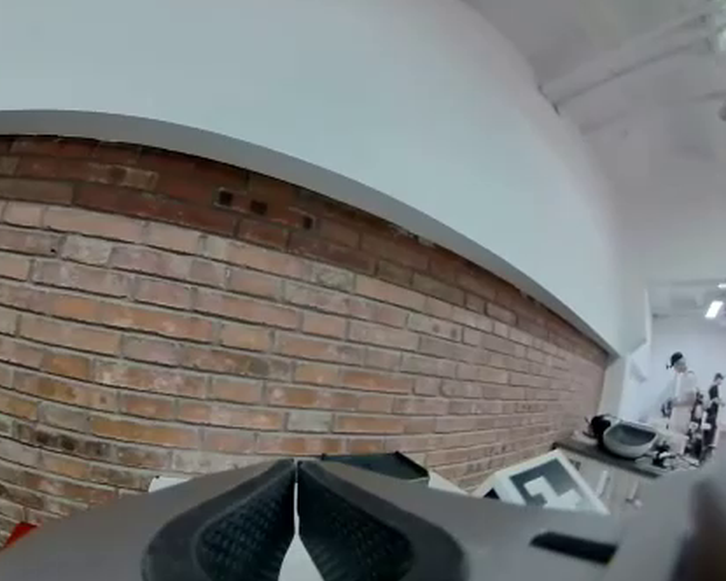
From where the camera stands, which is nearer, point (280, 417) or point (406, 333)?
point (280, 417)

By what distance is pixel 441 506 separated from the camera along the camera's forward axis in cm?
6.4

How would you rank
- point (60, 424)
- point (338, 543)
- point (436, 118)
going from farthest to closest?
point (436, 118) → point (60, 424) → point (338, 543)

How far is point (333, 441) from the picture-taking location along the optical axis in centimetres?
58.8

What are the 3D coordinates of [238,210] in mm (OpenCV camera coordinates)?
(-262, -182, 529)

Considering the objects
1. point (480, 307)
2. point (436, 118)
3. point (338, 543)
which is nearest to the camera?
point (338, 543)

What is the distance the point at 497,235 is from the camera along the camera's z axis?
79.4 cm

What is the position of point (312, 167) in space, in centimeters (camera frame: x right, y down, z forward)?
(-9.0, -24.2, 49.4)

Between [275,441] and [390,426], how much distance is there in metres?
0.331

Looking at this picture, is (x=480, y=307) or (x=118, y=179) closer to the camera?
(x=118, y=179)

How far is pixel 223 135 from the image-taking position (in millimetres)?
398

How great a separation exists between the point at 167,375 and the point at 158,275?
20.6cm

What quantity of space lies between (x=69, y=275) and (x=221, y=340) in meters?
0.352

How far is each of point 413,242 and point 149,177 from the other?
69.3 centimetres

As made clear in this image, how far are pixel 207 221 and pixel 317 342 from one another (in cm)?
36.5

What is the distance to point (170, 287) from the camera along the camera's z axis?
435 millimetres

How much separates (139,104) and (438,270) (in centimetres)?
83.8

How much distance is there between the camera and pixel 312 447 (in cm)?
55.7

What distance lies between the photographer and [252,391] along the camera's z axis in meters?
0.500

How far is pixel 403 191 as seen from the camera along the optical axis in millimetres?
596

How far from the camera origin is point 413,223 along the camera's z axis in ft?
2.228

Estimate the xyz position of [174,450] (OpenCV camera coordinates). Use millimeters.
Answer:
(-379, 330, 388)

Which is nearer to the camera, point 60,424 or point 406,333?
point 60,424
